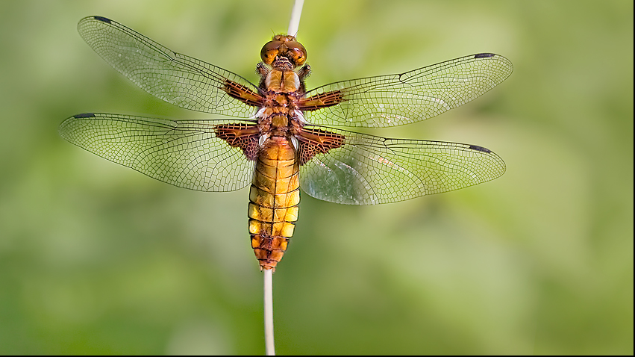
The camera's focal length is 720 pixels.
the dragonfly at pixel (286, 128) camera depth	125 mm
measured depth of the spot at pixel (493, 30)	143 mm
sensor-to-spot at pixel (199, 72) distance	126 mm
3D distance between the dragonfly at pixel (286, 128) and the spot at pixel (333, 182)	13 mm
